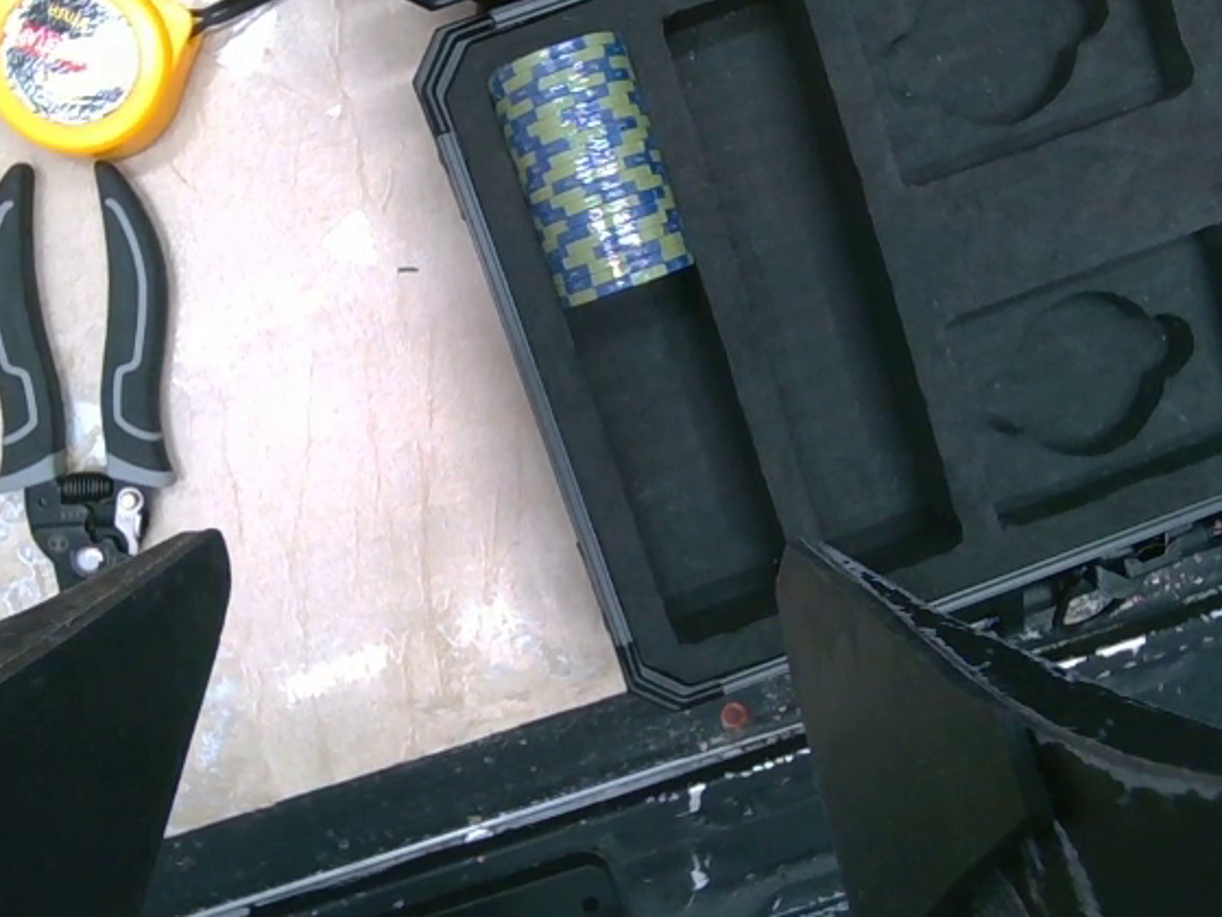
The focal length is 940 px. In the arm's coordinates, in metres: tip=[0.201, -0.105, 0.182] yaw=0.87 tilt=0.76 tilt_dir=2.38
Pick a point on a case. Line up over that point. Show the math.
Case: pixel (1055, 332)
Going straight down, the gripper lands at: (494, 426)
Gap right in the picture ≈ 0.178 m
Gap up in the picture ≈ 0.034 m
Picture right, in the arm's axes = (cos(yaw), sin(yaw)) = (cos(0.87), sin(0.87)) = (0.645, 0.764)
Picture up, in the arm's axes = (-sin(yaw), cos(yaw)) = (-0.764, 0.645)
Move = gap right × picture right + gap up × picture up = 0.178 × (0.645, 0.764) + 0.034 × (-0.764, 0.645) = (0.089, 0.158) m
Target = tip + move = (0.201, -0.105) + (0.089, 0.158) = (0.290, 0.053) m
Length of the move = √(0.089² + 0.158²) = 0.181 m
Lined up before the move (within 0.02 m)? 0.181 ≥ 0.02, so no
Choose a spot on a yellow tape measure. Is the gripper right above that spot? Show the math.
Yellow tape measure: pixel (90, 42)
Going straight down, the gripper lands at: (494, 426)
Gap right in the picture ≈ -0.123 m
Gap up in the picture ≈ 0.118 m
Picture right, in the arm's axes = (cos(yaw), sin(yaw)) = (cos(0.87), sin(0.87)) = (0.645, 0.764)
Picture up, in the arm's axes = (-sin(yaw), cos(yaw)) = (-0.764, 0.645)
Move = gap right × picture right + gap up × picture up = -0.123 × (0.645, 0.764) + 0.118 × (-0.764, 0.645) = (-0.169, -0.018) m
Target = tip + move = (0.201, -0.105) + (-0.169, -0.018) = (0.032, -0.123) m
Length of the move = √((-0.169)² + (-0.018)²) = 0.170 m
Lined up (within 0.02 m)? 0.170 ≥ 0.02, so no
